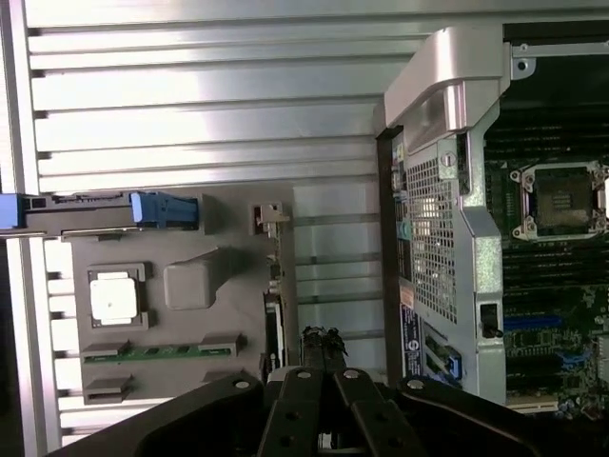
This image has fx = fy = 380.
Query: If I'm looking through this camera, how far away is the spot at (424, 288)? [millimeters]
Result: Looks like 295 mm.
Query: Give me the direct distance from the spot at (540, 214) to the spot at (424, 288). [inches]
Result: They're about 6 in apart.
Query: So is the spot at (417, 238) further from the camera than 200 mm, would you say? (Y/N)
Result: Y
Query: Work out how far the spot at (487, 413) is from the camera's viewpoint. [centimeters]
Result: It's 9 cm away.
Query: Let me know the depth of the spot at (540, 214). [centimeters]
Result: 36 cm, roughly.
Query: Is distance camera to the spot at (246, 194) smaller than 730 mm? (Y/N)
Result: Y
